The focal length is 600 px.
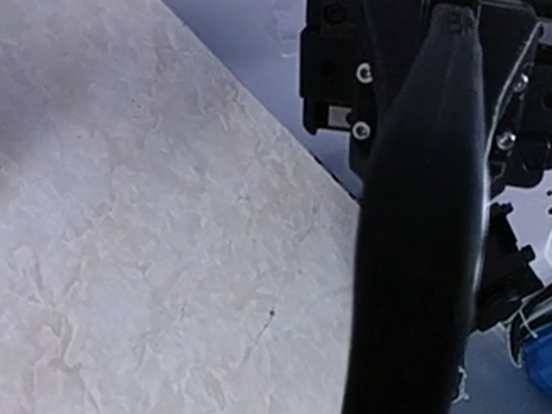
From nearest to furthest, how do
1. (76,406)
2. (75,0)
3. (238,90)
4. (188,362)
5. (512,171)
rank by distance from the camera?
(512,171) < (76,406) < (188,362) < (75,0) < (238,90)

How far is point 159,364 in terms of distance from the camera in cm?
32.9

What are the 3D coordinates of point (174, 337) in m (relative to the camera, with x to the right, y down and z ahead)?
(-0.062, 0.077, 0.350)

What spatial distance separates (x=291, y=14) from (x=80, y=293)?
432mm

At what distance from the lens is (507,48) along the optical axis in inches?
6.31

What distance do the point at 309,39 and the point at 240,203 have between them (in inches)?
11.44

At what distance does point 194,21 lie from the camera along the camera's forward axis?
65.4cm

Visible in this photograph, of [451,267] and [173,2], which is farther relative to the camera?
[173,2]

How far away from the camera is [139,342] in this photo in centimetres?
32.7

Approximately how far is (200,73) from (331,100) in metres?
0.363

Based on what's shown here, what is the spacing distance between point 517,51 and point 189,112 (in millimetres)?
373

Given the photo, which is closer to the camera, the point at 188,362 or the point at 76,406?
the point at 76,406

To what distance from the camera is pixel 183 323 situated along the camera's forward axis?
36.3 centimetres

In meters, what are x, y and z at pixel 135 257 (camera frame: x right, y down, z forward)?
(-0.087, 0.031, 0.364)

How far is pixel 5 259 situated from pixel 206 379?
138 millimetres

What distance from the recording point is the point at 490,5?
0.564 feet

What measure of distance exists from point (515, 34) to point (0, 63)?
324mm

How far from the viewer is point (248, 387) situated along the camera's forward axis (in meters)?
0.372

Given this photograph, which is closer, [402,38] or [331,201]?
[402,38]

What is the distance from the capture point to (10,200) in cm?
31.4

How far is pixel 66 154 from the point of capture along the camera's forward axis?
0.367 meters

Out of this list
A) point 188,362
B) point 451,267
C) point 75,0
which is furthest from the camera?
point 75,0

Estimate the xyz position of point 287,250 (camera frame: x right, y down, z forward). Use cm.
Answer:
(1.0, 3.7, 49.8)
